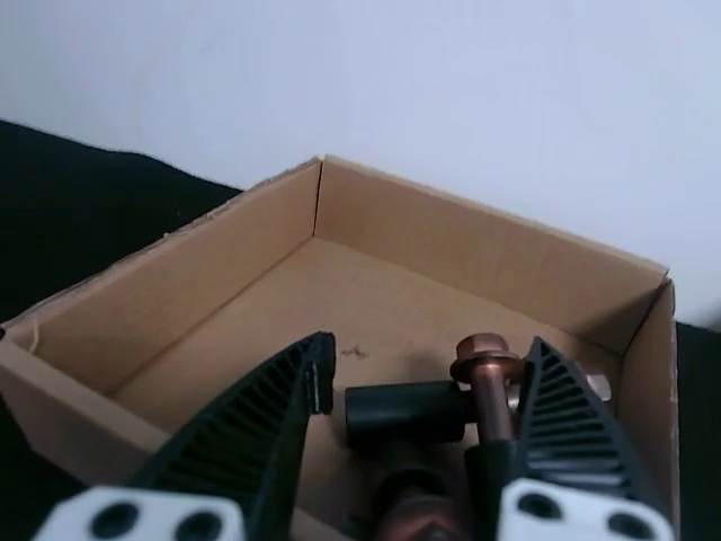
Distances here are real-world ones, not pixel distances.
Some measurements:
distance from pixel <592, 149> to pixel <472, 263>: 7 centimeters
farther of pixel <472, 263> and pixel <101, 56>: pixel <101, 56>
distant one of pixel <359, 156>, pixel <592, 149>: pixel <359, 156>
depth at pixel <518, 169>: 24 centimeters
